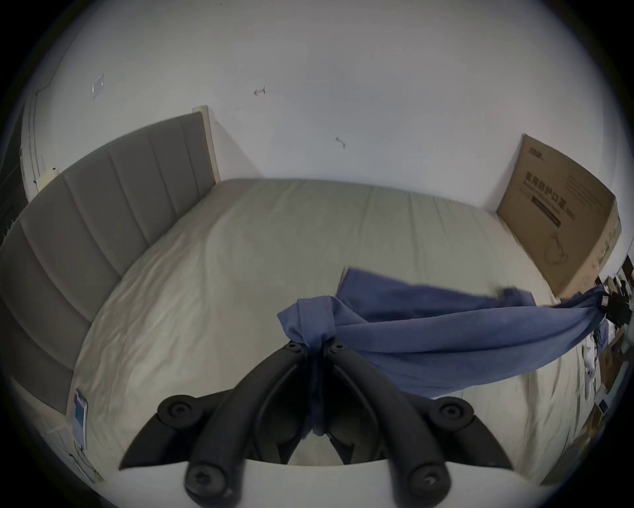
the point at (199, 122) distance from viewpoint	0.560 meters
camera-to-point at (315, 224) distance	0.510 meters
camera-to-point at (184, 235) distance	0.478 meters
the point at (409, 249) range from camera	0.441 meters
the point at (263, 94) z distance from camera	0.549 meters
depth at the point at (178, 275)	0.359 meters
